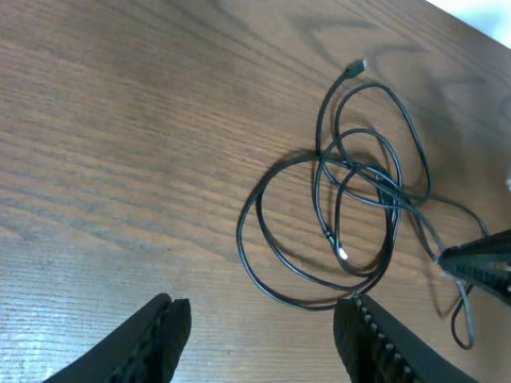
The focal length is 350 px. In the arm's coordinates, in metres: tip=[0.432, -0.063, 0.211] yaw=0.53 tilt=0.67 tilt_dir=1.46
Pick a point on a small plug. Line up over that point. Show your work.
Small plug: at (357, 67)
Where the gripper would land: (150, 245)
Offset right in the picture ≈ 0.214 m
Offset up in the picture ≈ 0.192 m
Picture right, in the arm's axes = (cos(yaw), sin(yaw)) = (cos(0.53), sin(0.53)) = (0.863, 0.506)
Picture up, in the arm's axes = (-sin(yaw), cos(yaw)) = (-0.506, 0.863)
Move = offset right × picture right + offset up × picture up = 0.214 × (0.863, 0.506) + 0.192 × (-0.506, 0.863) = (0.088, 0.274) m
Goal = tip + move = (0.432, -0.063) + (0.088, 0.274) = (0.520, 0.211) m
Distance to move = √(0.088² + 0.274²) = 0.288 m
Lined up before the move (within 0.02 m)? 0.288 ≥ 0.02, so no
